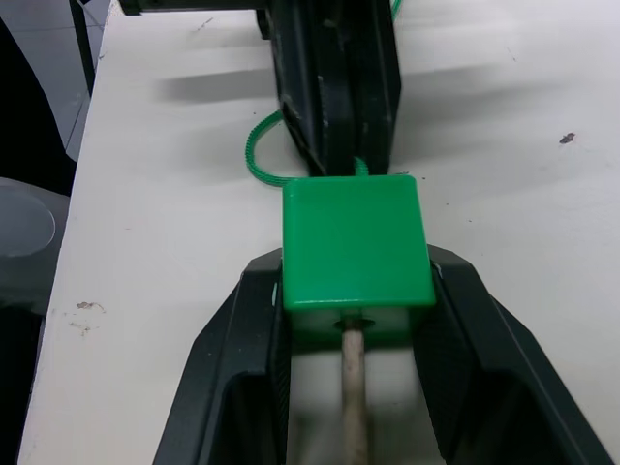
Not the length, the width: how wide is the dark green block at pixel x=356, y=243? Tell me briefly.
roughly 2.8 centimeters
Estimate the distance from the camera to the dark green block at pixel x=356, y=243. Tell me briefly.
Its depth is about 7.5 centimeters.
